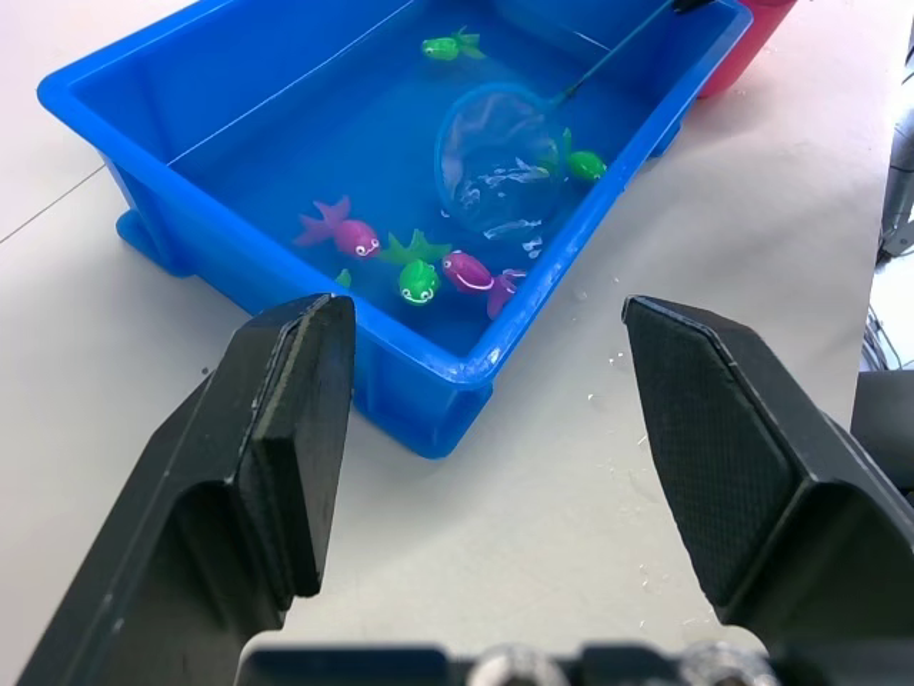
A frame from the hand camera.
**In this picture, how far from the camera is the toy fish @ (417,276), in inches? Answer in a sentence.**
Measured from the camera, the toy fish @ (417,276) is 9.6 in away.

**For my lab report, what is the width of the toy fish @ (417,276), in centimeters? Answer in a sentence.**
The real width of the toy fish @ (417,276) is roughly 1.6 cm.

